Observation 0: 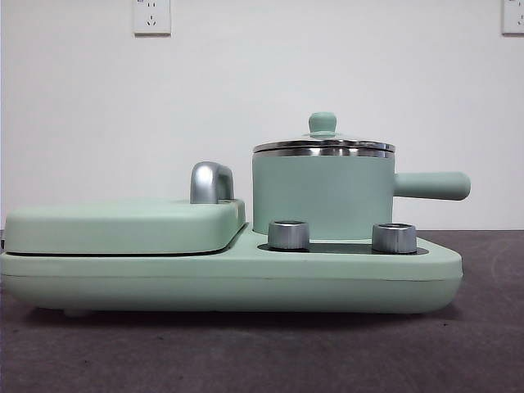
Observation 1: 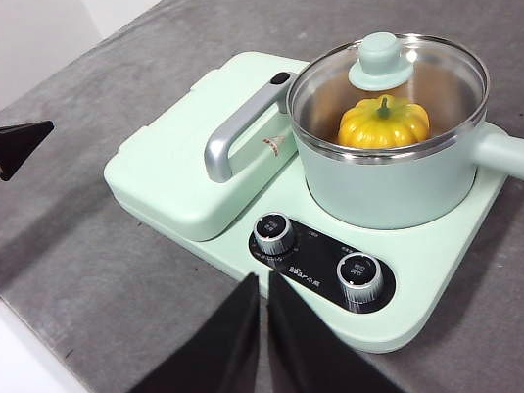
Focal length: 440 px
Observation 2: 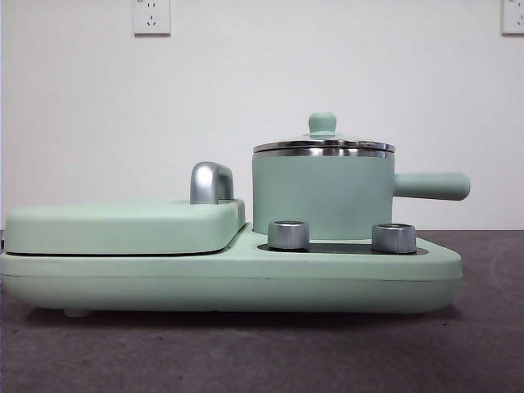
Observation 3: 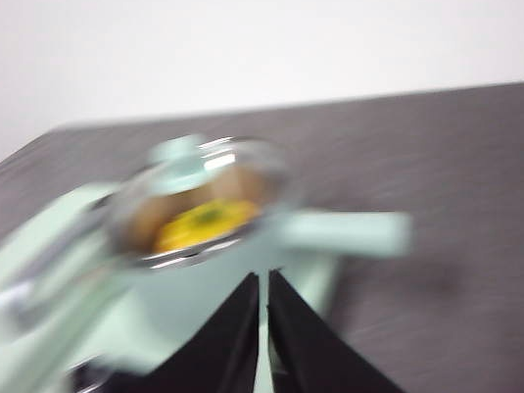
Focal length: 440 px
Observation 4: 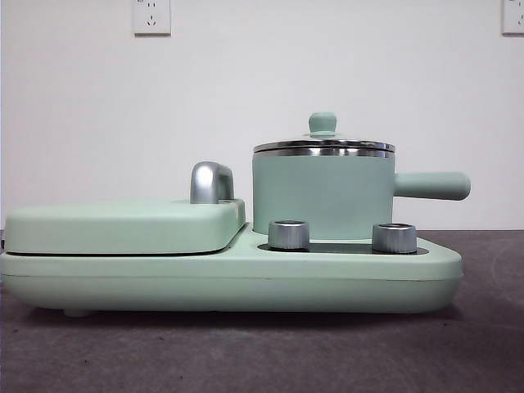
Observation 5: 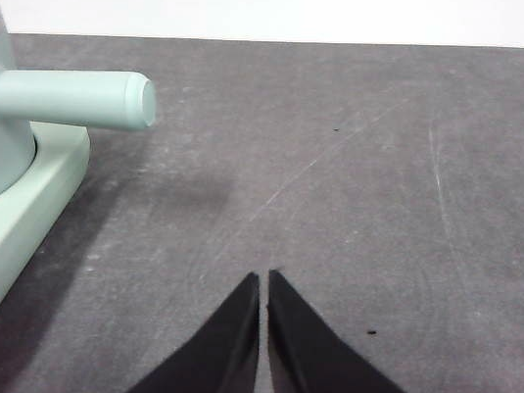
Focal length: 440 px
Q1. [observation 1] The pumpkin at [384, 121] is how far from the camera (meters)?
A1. Approx. 0.387 metres.

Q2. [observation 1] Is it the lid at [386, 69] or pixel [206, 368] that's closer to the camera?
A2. Pixel [206, 368].

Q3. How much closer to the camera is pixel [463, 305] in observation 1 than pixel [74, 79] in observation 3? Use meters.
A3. 0.601 metres.

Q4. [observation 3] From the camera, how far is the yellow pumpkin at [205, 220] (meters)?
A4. Approx. 0.383 metres.

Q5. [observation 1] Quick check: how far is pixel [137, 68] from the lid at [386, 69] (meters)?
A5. Approx. 0.597 metres.

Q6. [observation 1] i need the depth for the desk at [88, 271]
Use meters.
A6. Approx. 0.504 metres.

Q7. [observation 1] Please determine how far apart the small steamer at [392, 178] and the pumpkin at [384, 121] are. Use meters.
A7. Approx. 0.079 metres.

